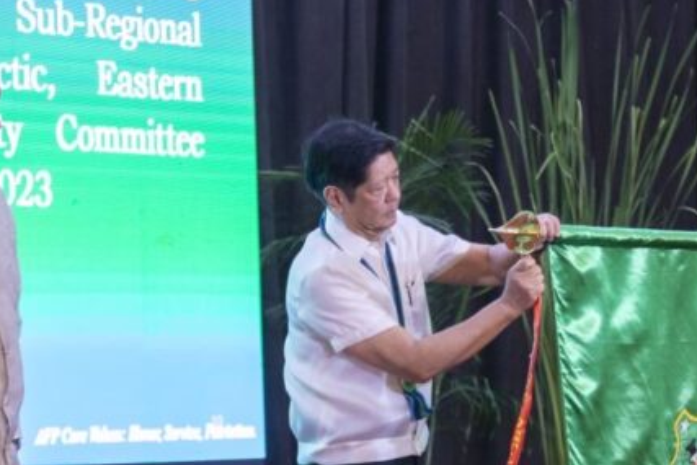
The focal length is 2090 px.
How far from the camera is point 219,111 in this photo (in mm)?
5796

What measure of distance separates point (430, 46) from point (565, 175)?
0.78m

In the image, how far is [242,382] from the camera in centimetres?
576

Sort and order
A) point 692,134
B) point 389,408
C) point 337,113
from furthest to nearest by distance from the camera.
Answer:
point 692,134 > point 337,113 > point 389,408

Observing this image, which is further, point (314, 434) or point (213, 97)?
point (213, 97)

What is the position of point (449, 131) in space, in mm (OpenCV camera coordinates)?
(290, -290, 6012)

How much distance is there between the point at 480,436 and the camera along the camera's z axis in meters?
6.74

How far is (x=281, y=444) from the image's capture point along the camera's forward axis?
623 centimetres

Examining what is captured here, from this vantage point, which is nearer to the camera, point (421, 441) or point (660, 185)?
point (421, 441)

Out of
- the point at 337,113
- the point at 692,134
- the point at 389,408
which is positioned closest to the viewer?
the point at 389,408

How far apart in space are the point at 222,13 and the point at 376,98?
3.05ft

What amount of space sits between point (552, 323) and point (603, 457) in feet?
0.89

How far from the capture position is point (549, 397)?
6446 mm

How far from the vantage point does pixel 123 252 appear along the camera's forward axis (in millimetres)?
5569

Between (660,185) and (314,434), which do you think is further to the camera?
(660,185)

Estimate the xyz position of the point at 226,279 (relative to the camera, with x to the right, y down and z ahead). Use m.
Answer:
(-0.34, 0.13, 5.75)

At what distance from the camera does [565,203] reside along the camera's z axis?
635 cm

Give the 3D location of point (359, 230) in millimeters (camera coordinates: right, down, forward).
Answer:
(21, -3, 3832)

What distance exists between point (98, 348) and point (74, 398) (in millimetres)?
155

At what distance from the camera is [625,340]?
4021mm

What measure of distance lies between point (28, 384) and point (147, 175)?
672 millimetres

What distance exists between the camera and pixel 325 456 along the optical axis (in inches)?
147

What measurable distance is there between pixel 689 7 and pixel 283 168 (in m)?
2.01
